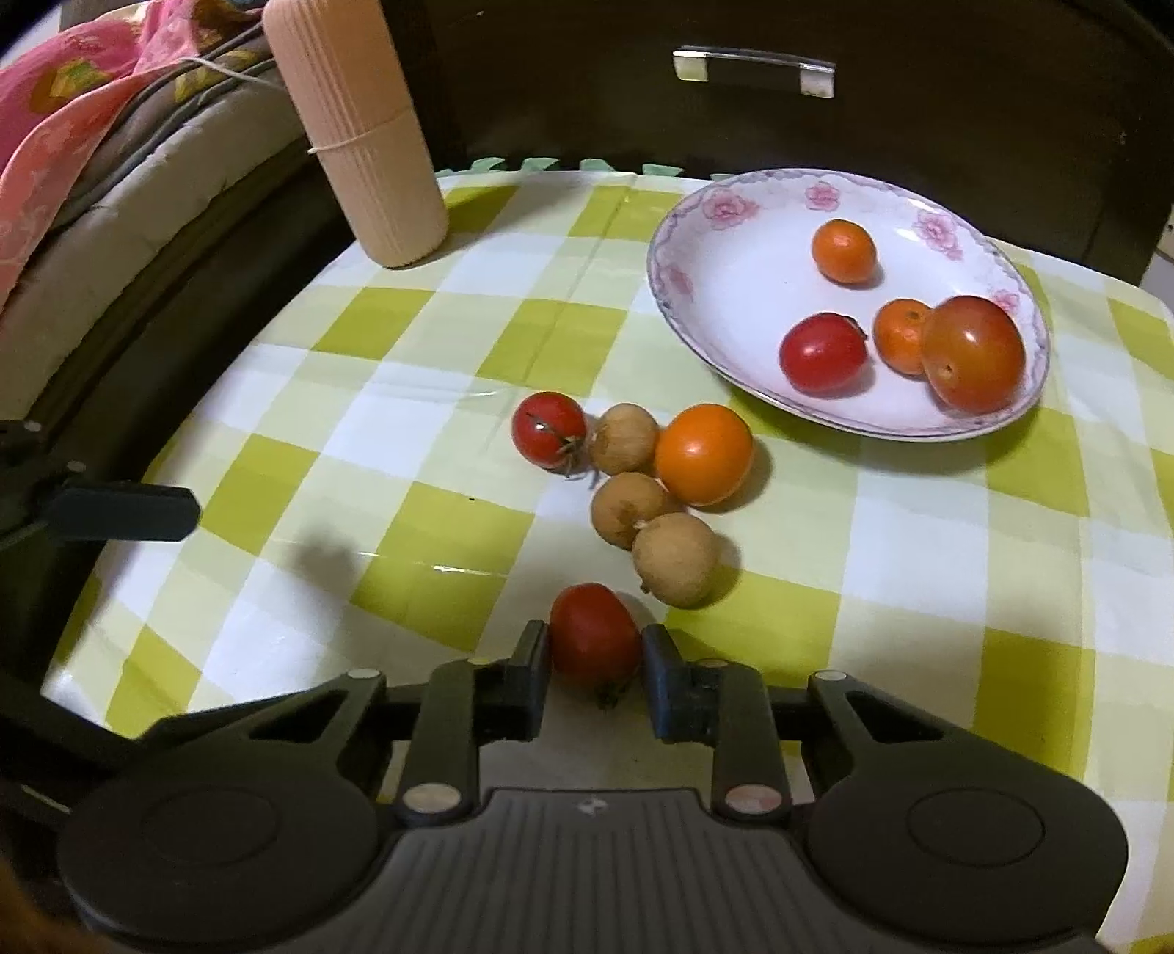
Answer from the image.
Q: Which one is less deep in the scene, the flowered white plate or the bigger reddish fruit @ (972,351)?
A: The bigger reddish fruit.
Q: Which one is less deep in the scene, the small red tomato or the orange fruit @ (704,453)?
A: The small red tomato.
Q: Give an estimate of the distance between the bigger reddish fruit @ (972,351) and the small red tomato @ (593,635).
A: 15.3 cm.
